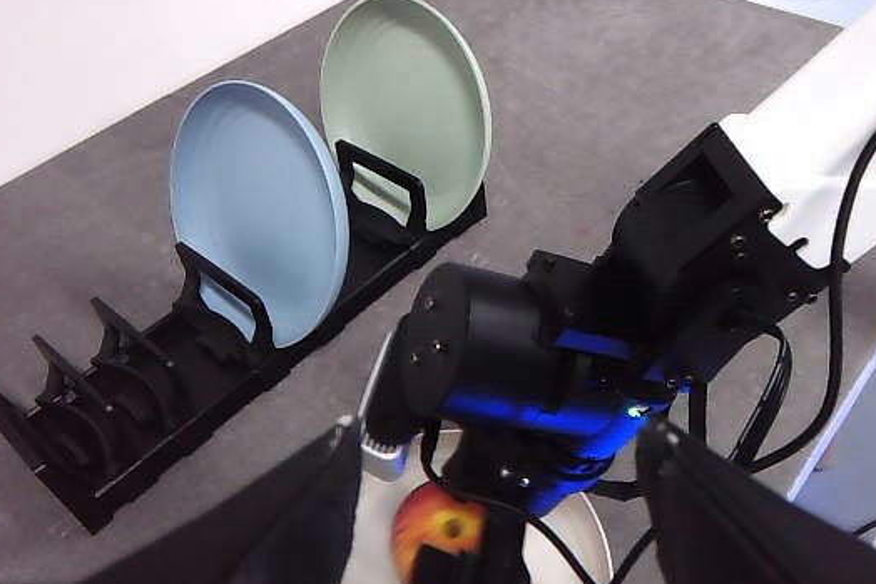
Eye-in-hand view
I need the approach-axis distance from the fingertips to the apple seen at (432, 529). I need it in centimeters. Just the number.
26.5
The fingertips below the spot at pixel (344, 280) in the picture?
yes
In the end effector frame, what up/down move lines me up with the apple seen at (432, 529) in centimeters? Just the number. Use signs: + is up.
-22.7
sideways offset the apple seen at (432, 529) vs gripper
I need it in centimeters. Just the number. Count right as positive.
-4.2
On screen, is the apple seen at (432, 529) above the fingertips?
no
